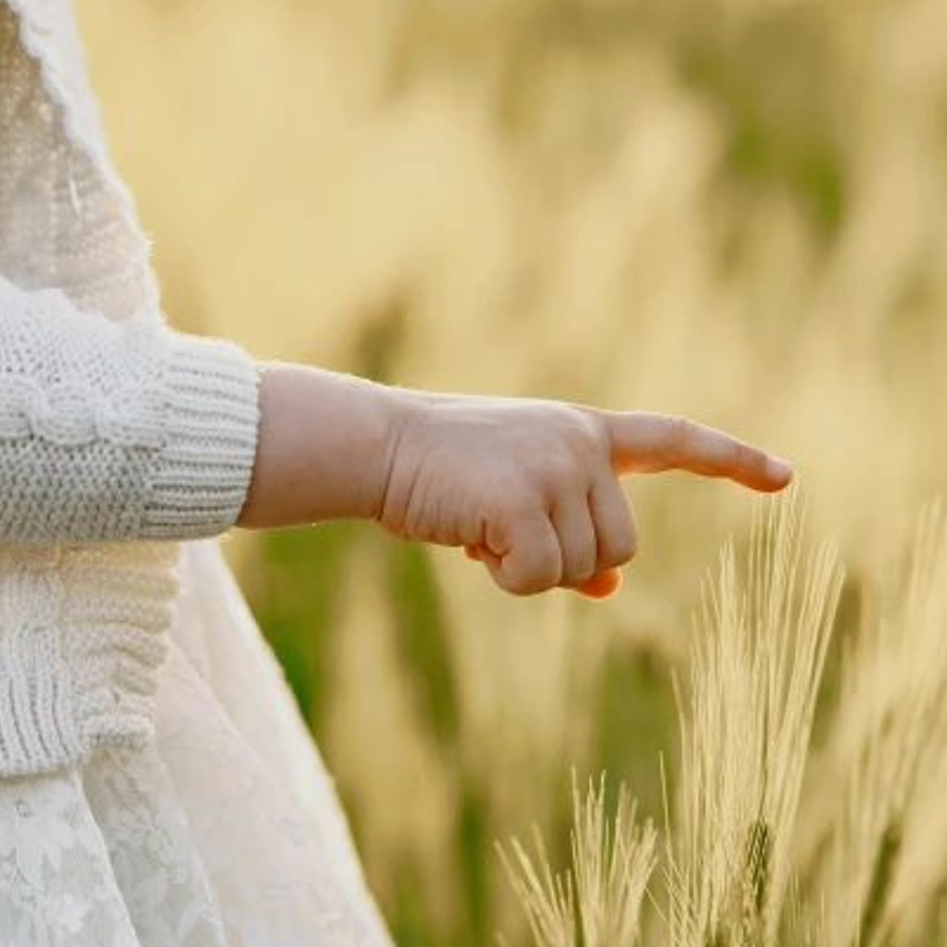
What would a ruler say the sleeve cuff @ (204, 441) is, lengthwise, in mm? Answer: 70mm.
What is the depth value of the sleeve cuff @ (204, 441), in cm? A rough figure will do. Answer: 111cm.
